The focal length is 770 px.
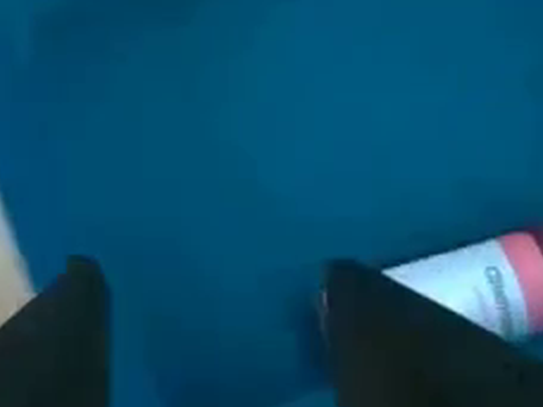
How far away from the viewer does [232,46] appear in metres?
0.278

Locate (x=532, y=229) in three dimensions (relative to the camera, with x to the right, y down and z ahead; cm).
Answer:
(7.8, 0.7, 25.3)

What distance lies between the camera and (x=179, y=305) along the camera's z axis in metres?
0.274

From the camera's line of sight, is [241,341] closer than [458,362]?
No

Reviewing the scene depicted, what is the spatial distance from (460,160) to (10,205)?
15.5 cm

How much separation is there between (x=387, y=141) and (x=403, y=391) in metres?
0.201

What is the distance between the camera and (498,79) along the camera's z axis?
11.08 inches

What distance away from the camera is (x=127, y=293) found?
274mm

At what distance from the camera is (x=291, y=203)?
0.910 ft

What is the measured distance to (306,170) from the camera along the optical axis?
278 mm

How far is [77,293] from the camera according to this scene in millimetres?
91

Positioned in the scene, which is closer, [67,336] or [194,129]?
[67,336]

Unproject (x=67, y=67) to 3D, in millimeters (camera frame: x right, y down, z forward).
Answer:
(-75, -50, 274)

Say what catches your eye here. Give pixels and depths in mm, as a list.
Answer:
- pink-topped food coloring bottle (541,270): 244 mm
- blue tray (382,8): 281 mm

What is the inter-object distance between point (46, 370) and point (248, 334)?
206 millimetres

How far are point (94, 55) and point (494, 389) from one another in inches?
9.05

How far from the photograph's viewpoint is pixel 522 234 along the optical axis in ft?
0.825
